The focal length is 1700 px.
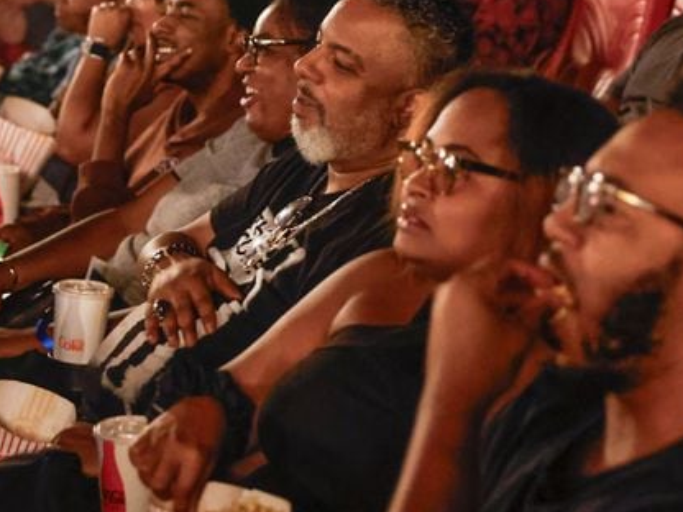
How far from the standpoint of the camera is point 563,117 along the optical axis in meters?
1.78

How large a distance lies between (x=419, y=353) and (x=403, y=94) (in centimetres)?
70

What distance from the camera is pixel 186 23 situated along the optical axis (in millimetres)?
3161

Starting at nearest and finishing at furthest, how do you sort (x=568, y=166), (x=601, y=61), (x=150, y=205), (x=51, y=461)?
(x=568, y=166) < (x=51, y=461) < (x=150, y=205) < (x=601, y=61)

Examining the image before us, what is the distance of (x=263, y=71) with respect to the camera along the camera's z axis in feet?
9.05

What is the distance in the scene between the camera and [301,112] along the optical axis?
243cm

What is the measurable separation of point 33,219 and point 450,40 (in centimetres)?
114

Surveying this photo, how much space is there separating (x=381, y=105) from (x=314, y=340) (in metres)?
0.52

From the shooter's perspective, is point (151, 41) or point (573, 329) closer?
point (573, 329)

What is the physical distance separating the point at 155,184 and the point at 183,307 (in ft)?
2.59

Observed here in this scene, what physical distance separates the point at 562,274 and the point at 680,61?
2154mm

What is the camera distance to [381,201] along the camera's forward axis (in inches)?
88.9

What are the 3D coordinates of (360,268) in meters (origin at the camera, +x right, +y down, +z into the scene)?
(0.02, 0.01, 2.01)

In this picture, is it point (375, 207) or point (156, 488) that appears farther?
point (375, 207)

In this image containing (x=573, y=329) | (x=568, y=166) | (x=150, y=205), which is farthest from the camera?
(x=150, y=205)

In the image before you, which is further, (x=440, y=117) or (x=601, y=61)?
(x=601, y=61)

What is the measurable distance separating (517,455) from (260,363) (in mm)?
532

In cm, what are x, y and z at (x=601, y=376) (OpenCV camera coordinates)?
(21, 10, 140)

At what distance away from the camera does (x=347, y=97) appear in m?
2.41

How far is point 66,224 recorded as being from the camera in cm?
332

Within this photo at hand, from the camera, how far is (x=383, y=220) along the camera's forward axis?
2190 millimetres

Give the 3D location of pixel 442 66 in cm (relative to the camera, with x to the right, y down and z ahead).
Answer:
(14, -27, 243)

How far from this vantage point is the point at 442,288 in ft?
4.83
